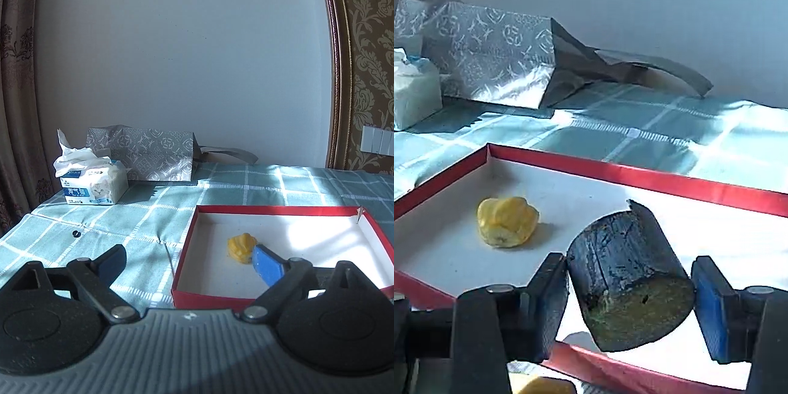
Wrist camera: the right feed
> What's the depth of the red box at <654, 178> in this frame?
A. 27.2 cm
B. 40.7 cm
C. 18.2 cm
B. 40.7 cm
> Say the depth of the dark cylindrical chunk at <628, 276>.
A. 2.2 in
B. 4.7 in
B. 4.7 in
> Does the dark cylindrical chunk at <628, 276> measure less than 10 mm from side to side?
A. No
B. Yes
A. No
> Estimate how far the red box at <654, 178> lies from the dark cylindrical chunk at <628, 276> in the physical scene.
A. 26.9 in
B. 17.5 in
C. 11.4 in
C. 11.4 in
